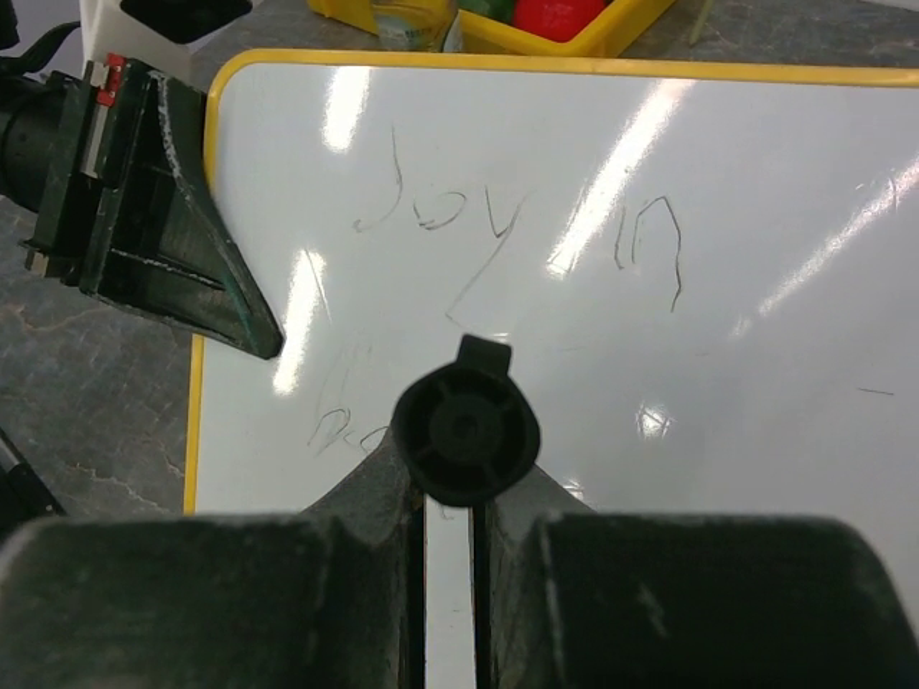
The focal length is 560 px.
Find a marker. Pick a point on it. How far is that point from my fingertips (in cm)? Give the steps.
Where the fingertips would meet: at (448, 414), depth: about 14.9 cm
Marker: at (468, 428), depth: about 7.5 cm
Ahead = object depth - fingertip depth = 7.5 - 14.9 = -7.4 cm
Right of the fingertips: about 0.4 cm
Down from the fingertips: about -0.7 cm
Total distance = sqrt(ahead^2 + right^2 + down^2) = sqrt((-7.4)^2 + 0.4^2 + (-0.7)^2) = 7.4 cm
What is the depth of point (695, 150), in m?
0.197
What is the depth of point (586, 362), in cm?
20.6
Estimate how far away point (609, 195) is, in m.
0.208
